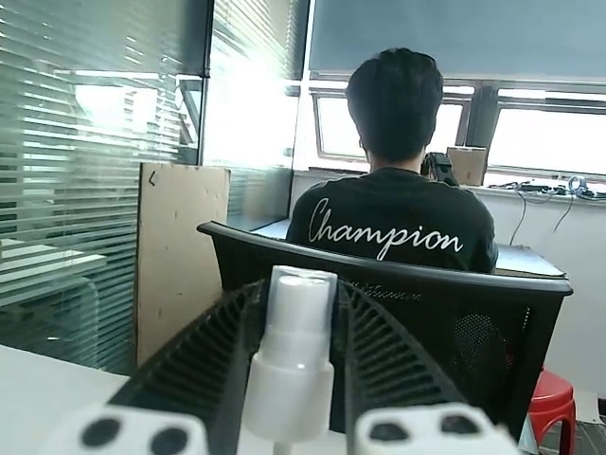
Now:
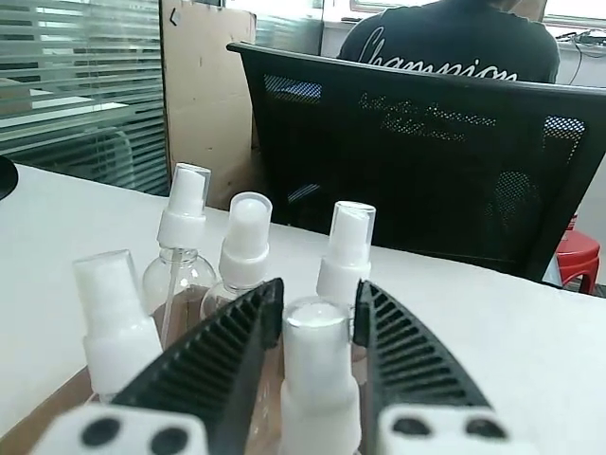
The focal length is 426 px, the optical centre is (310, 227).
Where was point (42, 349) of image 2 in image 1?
out of view
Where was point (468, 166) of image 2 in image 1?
[425, 340]
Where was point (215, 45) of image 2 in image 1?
[190, 199]
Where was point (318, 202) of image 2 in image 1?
hidden
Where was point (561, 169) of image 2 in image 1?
[511, 345]
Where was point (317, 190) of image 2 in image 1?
hidden
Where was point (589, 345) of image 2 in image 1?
out of view
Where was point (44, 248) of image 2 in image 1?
out of view
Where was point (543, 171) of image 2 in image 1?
[495, 346]
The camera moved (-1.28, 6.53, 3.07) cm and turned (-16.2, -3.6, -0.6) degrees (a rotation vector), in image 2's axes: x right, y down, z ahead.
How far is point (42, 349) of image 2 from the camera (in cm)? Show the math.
Same point in image 1: out of view, so can't triangulate
Estimated depth ≈ 29.7 cm
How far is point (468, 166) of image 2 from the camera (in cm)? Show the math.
Same point in image 1: (425, 340)
Lens distortion: small
With the camera's turn undone = (425, 340) rotated by (16.2, 3.6, 0.6) degrees = (449, 219)
Parallax in y = 219 − 166 = 53 px
Pixels from centre = 219 − 227 = -8 px
Depth = (focal length × move down − pixels from centre × move ahead) ÷ parallax = (426 × 6.53 − (-8) × 3.07) ÷ 53 = (2781.78 − (-24.56)) ÷ 53 = 2806.34 ÷ 53 = 52.9 cm
